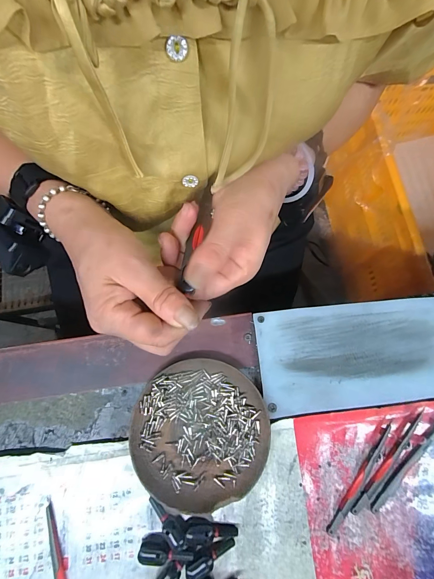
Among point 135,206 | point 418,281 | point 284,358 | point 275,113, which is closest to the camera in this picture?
point 275,113

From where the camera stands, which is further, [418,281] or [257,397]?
[418,281]

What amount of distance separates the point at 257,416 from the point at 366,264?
0.502 metres

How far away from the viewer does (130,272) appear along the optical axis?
7.71 inches

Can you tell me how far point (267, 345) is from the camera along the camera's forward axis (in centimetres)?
27.2

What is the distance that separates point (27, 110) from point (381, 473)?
0.372 m

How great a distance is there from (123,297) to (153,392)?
10.1 cm

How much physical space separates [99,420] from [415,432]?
0.284 m

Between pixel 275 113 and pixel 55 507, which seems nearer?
pixel 275 113

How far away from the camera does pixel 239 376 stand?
26.1cm

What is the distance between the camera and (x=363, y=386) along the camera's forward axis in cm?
27.0

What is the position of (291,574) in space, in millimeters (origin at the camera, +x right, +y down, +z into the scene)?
(61, 232, 240)

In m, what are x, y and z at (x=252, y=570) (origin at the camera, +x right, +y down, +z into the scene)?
(0.029, 0.231, 0.242)

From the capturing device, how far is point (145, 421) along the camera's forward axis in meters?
0.253

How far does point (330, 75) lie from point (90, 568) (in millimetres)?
405

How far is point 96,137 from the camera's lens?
0.609 ft

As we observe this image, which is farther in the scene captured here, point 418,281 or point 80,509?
point 418,281

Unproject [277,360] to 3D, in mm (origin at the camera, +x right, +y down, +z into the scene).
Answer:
(55, 65, 270)

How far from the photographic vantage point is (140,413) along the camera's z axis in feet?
0.826

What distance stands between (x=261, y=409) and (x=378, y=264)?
47.4 centimetres

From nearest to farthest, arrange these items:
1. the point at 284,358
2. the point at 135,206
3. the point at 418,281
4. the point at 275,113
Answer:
1. the point at 275,113
2. the point at 135,206
3. the point at 284,358
4. the point at 418,281

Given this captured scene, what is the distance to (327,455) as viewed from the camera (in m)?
0.261

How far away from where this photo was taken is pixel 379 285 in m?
0.597
